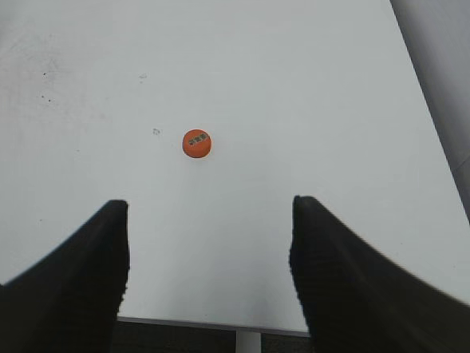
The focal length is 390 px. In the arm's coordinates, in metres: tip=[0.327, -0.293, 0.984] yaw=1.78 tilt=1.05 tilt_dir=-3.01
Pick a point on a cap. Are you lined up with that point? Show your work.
Cap: pixel (197, 142)
Where the gripper would land if lowered straight down: (174, 348)
Gap right in the picture ≈ 0.016 m
Gap up in the picture ≈ 0.184 m
Picture right, in the arm's axes = (cos(yaw), sin(yaw)) = (cos(1.78), sin(1.78)) = (-0.208, 0.978)
Picture up, in the arm's axes = (-sin(yaw), cos(yaw)) = (-0.978, -0.208)
Move = gap right × picture right + gap up × picture up = 0.016 × (-0.208, 0.978) + 0.184 × (-0.978, -0.208) = (-0.183, -0.023) m
Goal = tip + move = (0.327, -0.293) + (-0.183, -0.023) = (0.144, -0.316) m
Length of the move = √((-0.183)² + (-0.023)²) = 0.184 m
Lined up (within 0.02 m)? 0.184 ≥ 0.02, so no
